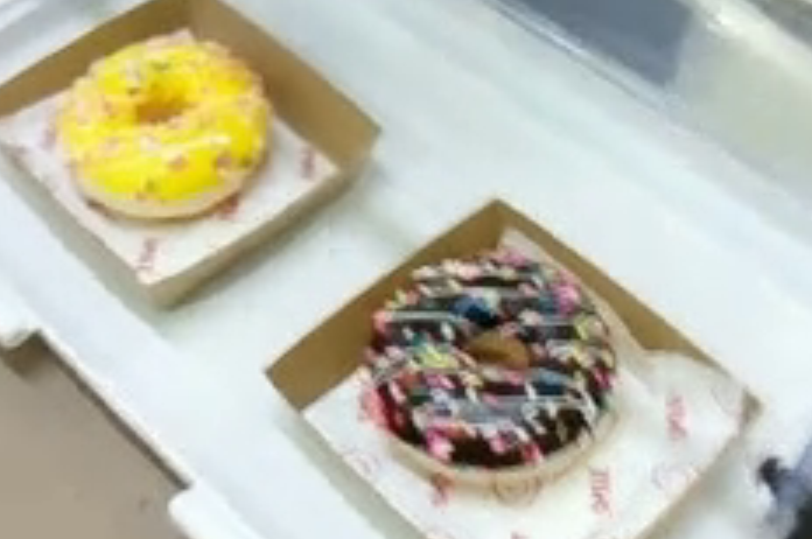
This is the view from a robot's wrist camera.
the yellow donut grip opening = 9.3 cm.
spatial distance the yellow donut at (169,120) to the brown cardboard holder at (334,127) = 7.3 cm.
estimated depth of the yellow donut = 54.3 cm.
